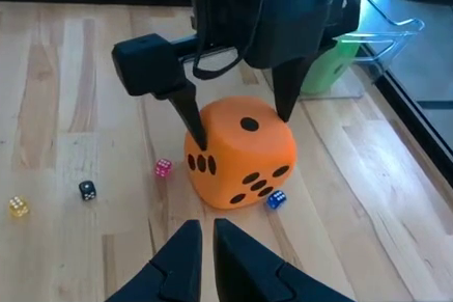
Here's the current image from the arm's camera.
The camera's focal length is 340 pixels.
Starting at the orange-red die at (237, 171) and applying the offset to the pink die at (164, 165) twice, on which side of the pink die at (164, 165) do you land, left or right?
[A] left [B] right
A
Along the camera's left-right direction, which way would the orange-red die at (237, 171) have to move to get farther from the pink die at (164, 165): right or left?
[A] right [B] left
A
